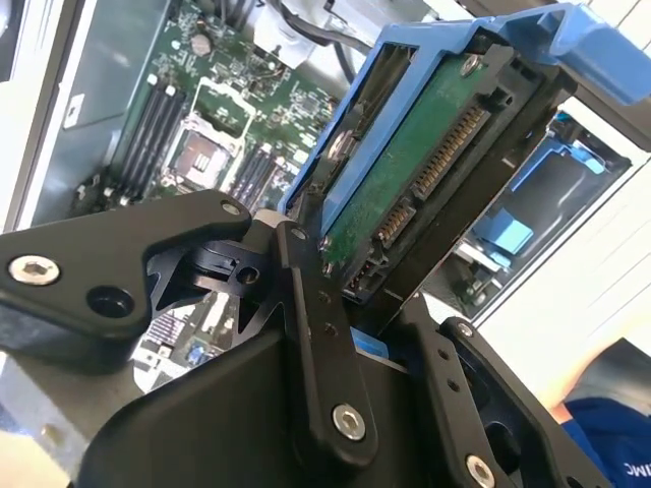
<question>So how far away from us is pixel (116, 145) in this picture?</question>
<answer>Around 47.6 cm.</answer>
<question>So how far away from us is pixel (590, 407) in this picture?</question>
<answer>Around 103.7 cm.</answer>
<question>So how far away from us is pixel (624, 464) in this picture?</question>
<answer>Around 89.9 cm.</answer>
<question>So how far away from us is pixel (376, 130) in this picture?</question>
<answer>Around 13.4 cm.</answer>
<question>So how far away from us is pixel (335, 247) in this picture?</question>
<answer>Around 12.7 cm.</answer>
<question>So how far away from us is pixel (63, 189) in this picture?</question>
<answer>Around 39.9 cm.</answer>
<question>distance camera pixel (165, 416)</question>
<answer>Around 6.0 cm.</answer>
